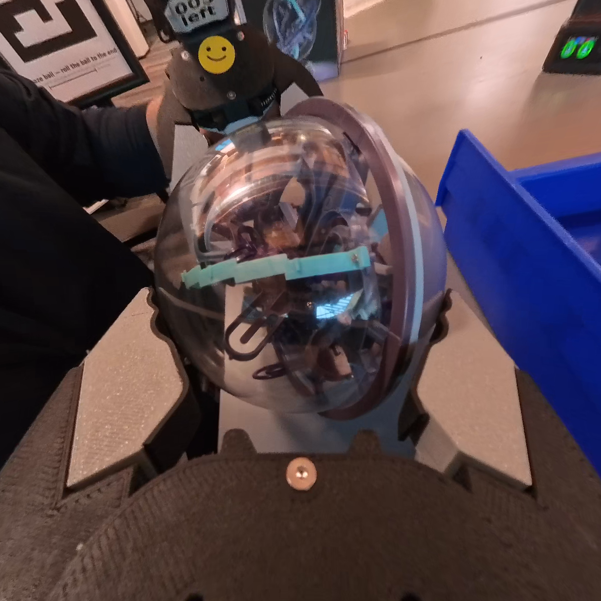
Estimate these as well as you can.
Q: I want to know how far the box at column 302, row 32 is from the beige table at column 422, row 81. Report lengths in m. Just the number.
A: 0.237
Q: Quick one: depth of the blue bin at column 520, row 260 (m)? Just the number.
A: 0.145
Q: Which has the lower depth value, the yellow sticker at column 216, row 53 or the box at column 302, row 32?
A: yellow sticker
